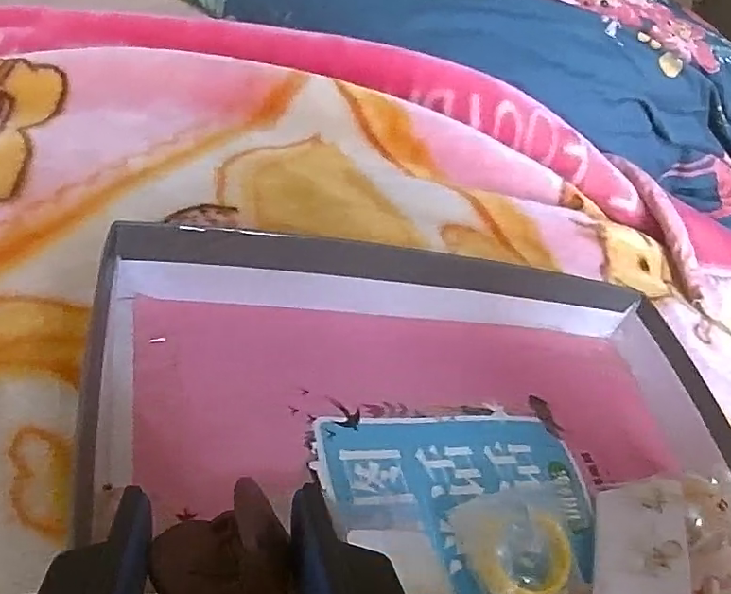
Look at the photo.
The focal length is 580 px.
If I'm looking through this camera, how far away is the earring card at column 645, row 558?
Somewhere near 18.9cm.

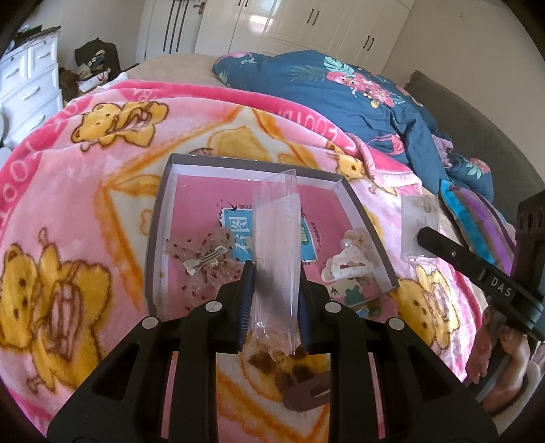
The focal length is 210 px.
If I'm looking through this camera, how far away is the surface at column 401, row 84?
Somewhere near 185.6cm.

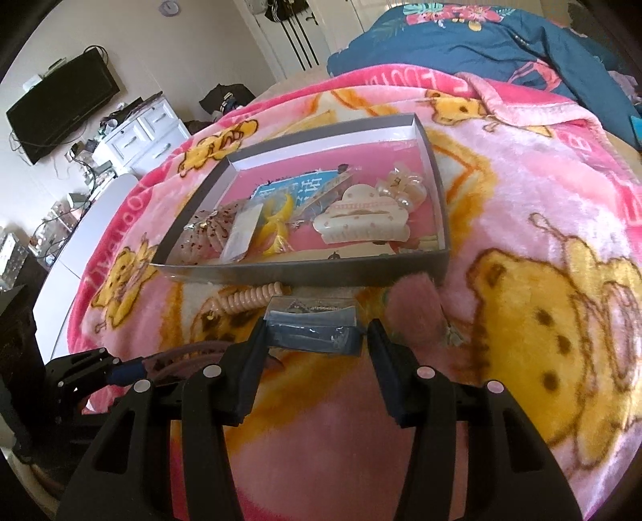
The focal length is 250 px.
If I'm looking through this camera, how far away is the small blue packet at column 313, row 325?
Somewhere near 10.2cm.

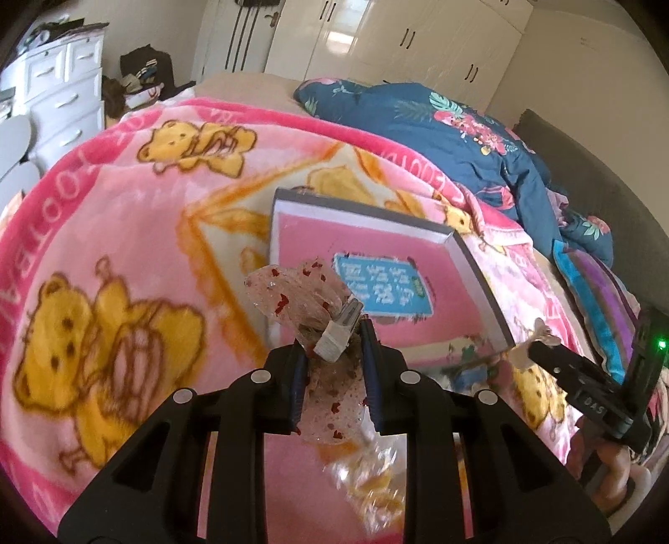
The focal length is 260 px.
If I'm looking through this camera, how far away is the pink teddy-bear blanket at column 125, row 250?
Somewhere near 20.8cm.

